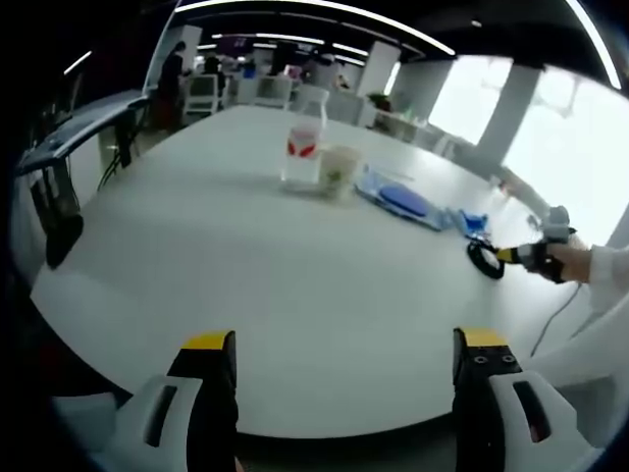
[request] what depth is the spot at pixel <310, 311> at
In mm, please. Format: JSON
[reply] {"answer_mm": 206}
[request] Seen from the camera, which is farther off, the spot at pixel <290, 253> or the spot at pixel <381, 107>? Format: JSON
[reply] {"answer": "spot at pixel <381, 107>"}
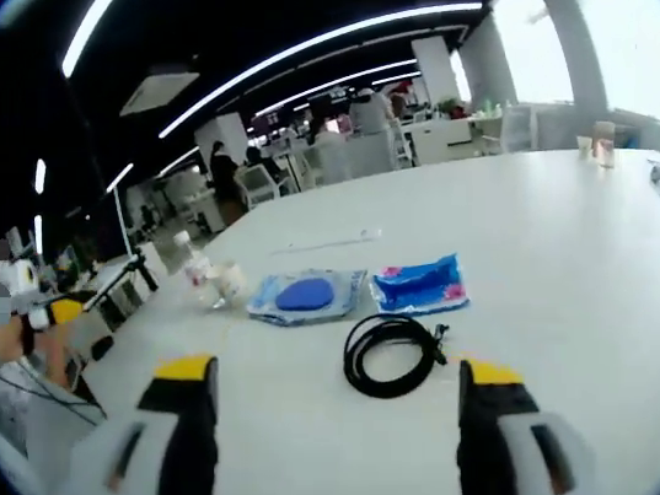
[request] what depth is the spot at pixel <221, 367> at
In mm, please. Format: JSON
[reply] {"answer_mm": 348}
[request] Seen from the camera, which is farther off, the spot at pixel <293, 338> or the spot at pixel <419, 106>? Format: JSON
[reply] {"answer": "spot at pixel <419, 106>"}
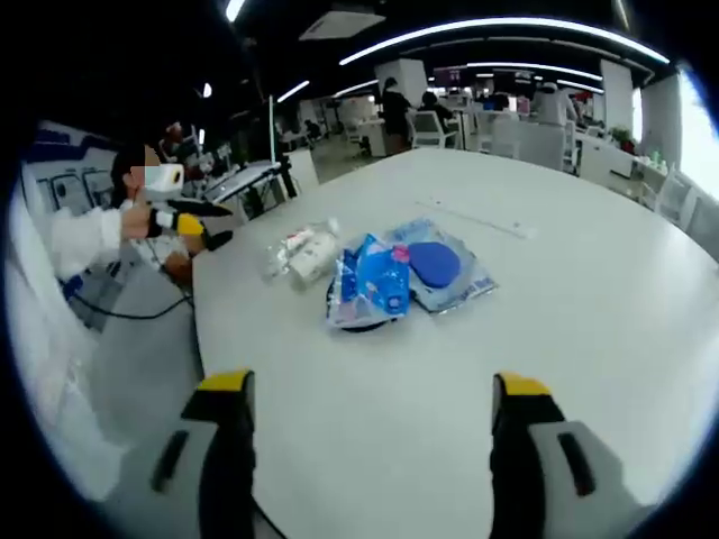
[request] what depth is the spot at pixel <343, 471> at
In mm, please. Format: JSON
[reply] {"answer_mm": 165}
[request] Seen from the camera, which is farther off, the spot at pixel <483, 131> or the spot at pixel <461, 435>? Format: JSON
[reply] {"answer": "spot at pixel <483, 131>"}
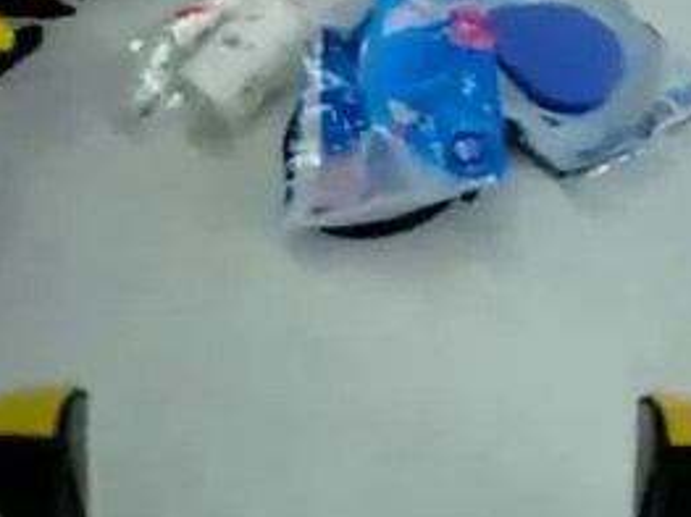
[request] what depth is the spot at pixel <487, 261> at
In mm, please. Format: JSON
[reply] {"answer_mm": 240}
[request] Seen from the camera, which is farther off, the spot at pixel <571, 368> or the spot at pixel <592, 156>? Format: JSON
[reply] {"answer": "spot at pixel <592, 156>"}
